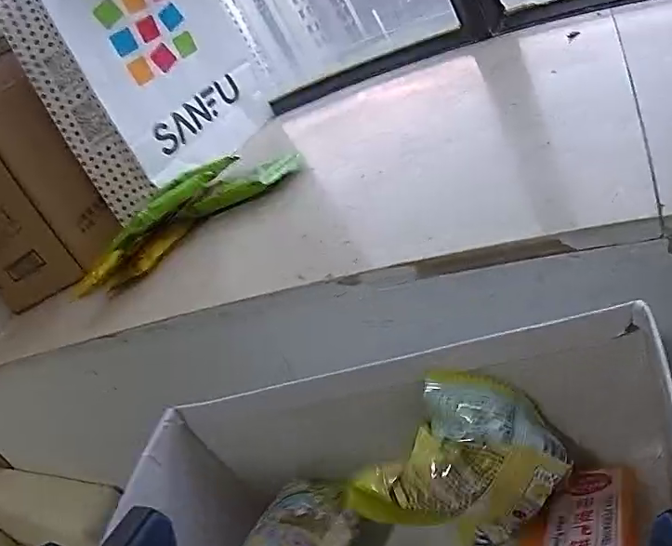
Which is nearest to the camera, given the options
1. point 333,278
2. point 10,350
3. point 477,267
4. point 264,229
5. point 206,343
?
point 477,267

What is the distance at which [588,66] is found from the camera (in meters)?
0.474

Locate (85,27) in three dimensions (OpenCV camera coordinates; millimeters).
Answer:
(-328, -323, 645)

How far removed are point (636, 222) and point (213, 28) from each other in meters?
0.767

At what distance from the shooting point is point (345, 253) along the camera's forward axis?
1.253 ft

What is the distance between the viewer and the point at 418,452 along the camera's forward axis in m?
0.259

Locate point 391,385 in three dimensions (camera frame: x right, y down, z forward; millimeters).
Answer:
(28, 58, 289)

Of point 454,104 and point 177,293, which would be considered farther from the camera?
point 454,104

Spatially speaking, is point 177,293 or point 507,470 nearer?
point 507,470

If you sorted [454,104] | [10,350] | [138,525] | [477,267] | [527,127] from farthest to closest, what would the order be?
1. [10,350]
2. [454,104]
3. [527,127]
4. [477,267]
5. [138,525]

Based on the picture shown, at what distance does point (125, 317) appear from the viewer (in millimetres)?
508

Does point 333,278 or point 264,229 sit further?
point 264,229

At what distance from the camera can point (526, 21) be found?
2.324 feet

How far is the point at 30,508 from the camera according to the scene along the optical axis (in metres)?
0.844

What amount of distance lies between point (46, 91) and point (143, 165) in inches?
7.07

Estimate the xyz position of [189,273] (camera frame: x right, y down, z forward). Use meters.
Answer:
(-0.134, -0.002, 0.510)

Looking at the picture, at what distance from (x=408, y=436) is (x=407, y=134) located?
0.318 meters

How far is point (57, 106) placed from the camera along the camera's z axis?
26.70 inches

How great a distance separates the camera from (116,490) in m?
0.783

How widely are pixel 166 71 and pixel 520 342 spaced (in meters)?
0.682

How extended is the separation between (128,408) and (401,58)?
0.611 meters

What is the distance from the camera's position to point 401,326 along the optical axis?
1.174 ft

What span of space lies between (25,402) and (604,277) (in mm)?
744
